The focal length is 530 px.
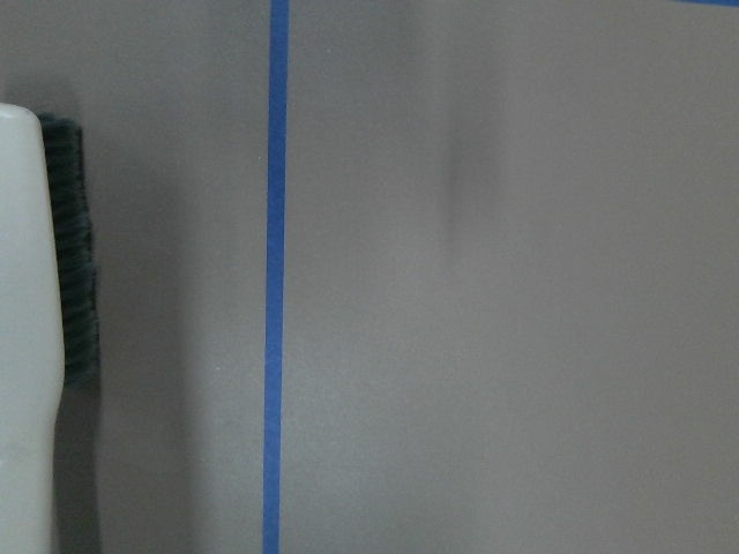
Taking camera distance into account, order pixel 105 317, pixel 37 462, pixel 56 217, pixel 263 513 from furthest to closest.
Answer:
pixel 263 513
pixel 105 317
pixel 56 217
pixel 37 462

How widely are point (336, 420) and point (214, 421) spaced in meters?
0.073

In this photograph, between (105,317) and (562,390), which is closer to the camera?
(105,317)

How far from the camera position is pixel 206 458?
0.319 m

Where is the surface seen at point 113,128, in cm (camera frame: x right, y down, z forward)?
(-14.0, -8.0, 29.1)

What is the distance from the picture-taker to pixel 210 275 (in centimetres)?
30.6

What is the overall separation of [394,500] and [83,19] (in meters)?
0.330

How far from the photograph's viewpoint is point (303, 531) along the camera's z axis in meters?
0.331

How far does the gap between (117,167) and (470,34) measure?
213 millimetres

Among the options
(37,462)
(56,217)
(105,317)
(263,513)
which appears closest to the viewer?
(37,462)

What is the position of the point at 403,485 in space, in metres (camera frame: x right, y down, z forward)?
(0.021, 0.133, 0.335)

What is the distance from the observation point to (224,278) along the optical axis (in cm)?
30.7

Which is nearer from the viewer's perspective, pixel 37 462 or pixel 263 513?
pixel 37 462

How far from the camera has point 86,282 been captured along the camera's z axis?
0.294m

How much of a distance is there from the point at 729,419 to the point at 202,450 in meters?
0.344

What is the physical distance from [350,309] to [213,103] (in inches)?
5.52

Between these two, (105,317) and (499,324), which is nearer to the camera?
(105,317)

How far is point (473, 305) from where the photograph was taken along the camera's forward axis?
12.84 inches

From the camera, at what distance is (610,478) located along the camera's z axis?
0.351 m

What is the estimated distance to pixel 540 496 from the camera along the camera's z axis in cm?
34.7

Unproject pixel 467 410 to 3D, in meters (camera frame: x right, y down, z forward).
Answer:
(0.061, 0.085, 0.334)

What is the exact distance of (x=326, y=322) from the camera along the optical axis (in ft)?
1.041

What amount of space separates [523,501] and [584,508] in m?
0.043
